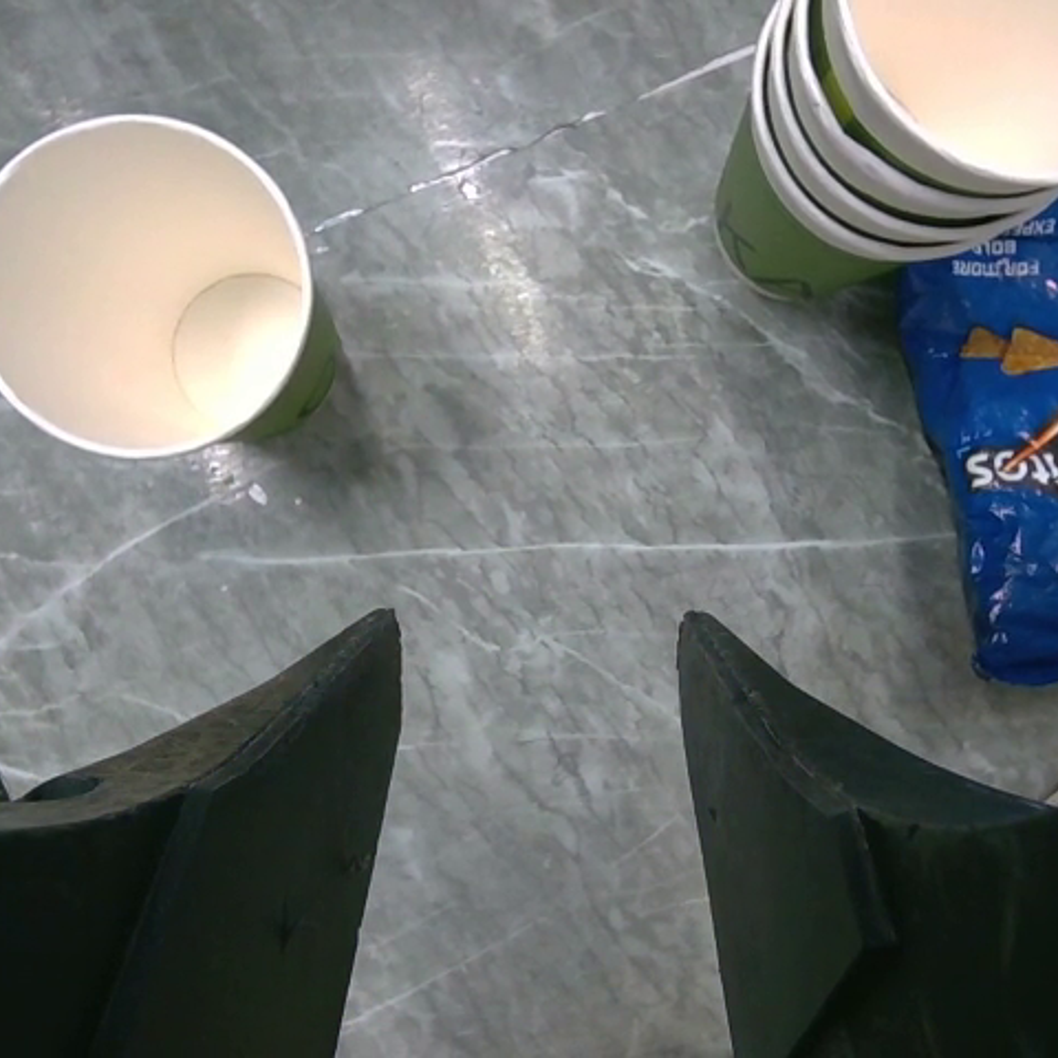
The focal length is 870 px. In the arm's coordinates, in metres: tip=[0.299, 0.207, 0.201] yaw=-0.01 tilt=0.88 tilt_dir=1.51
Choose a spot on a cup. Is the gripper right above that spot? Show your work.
Cup: pixel (144, 314)
Going straight down, the gripper lands at: (529, 573)
Error right in the picture ≈ -0.135 m
Error up in the picture ≈ 0.092 m
Picture right, in the arm's axes = (cos(yaw), sin(yaw)) = (cos(-0.01), sin(-0.01)) = (1.000, -0.010)
Picture up, in the arm's axes = (-sin(yaw), cos(yaw)) = (0.010, 1.000)
Move = error right × picture right + error up × picture up = -0.135 × (1.000, -0.010) + 0.092 × (0.010, 1.000) = (-0.134, 0.093) m
New position = tip + move = (0.299, 0.207) + (-0.134, 0.093) = (0.165, 0.300) m
Distance to move = √((-0.134)² + 0.093²) = 0.163 m
Lined up (within 0.02 m)? 0.163 ≥ 0.02, so no
